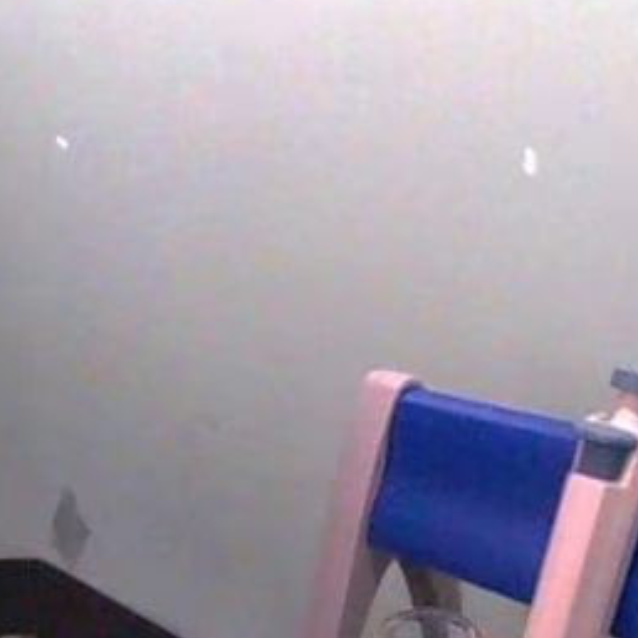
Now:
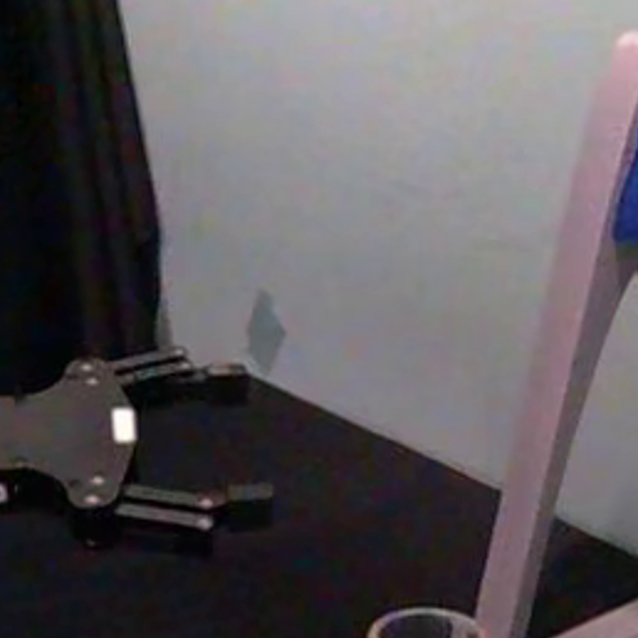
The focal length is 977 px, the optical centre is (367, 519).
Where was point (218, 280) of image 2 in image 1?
[23, 474]
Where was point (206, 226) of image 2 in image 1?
[11, 422]
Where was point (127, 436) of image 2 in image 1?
out of view
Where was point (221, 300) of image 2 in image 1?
[25, 492]
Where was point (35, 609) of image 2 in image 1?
out of view
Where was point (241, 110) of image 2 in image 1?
[46, 323]
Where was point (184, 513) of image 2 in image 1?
out of view
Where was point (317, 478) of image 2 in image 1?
out of view
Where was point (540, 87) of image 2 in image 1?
[317, 355]
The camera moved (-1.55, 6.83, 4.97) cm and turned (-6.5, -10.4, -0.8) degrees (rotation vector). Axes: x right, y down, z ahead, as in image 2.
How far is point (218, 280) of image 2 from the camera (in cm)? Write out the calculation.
In image 1: (23, 474)
Lens distortion: small
Corrected for the turn = (23, 474) rotated by (6.5, 10.4, 0.8) degrees = (211, 363)
Disparity in y = 363 - 280 = 83 px
Pixels from centre = 363 - 519 = -156 px
Depth = (focal length × move down - pixels from centre × move ahead) / disparity = (977 × 6.83 - (-156) × 4.97) / 83 = (6672.91 - (-775.32)) / 83 = 7448.23 / 83 = 89.7 cm
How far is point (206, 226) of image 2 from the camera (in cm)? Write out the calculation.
In image 1: (11, 422)
Lens distortion: small
Corrected for the turn = (11, 422) rotated by (6.5, 10.4, 0.8) degrees = (199, 312)
Disparity in y = 312 - 226 = 86 px
Pixels from centre = 312 - 519 = -207 px
Depth = (focal length × move down - pixels from centre × move ahead) / disparity = (977 × 6.83 - (-207) × 4.97) / 86 = (6672.91 - (-1028.79)) / 86 = 7701.7 / 86 = 89.6 cm
